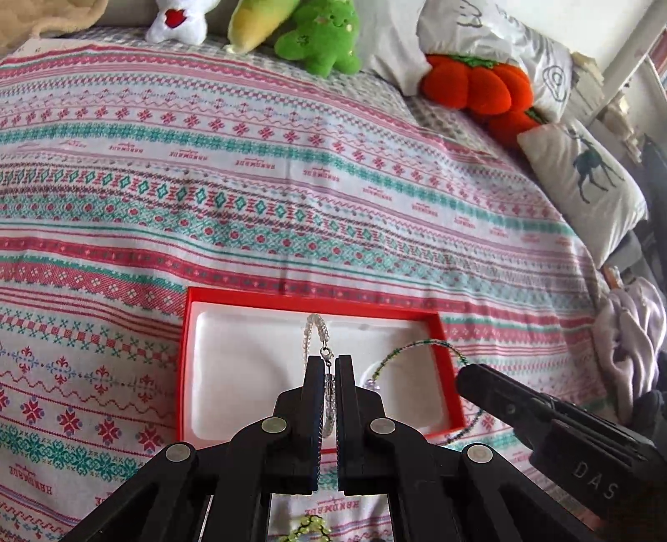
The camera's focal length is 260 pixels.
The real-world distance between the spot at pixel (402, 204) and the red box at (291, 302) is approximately 23.5 cm.
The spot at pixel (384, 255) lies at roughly 29.9 cm from the camera.
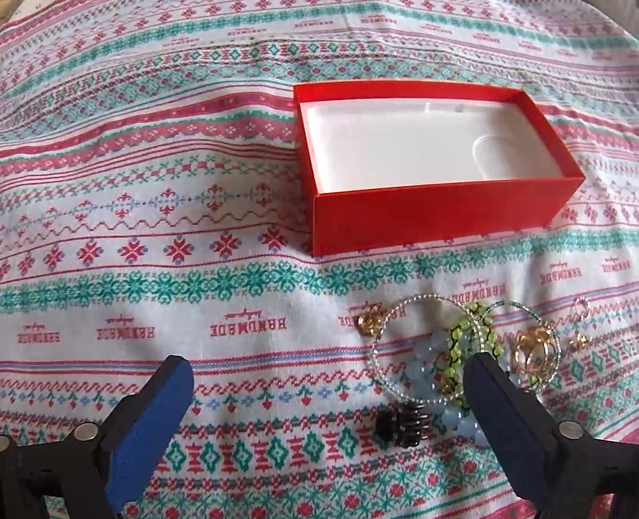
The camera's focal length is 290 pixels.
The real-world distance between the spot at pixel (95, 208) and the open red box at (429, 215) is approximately 21.0 cm.
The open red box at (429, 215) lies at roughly 18.8 cm from the camera.
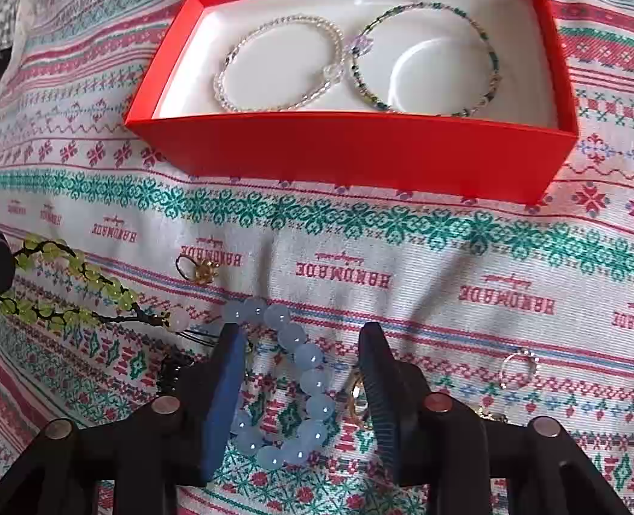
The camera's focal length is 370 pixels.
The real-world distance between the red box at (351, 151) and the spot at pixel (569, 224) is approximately 9.7 cm.
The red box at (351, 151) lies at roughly 13.6 cm from the camera.
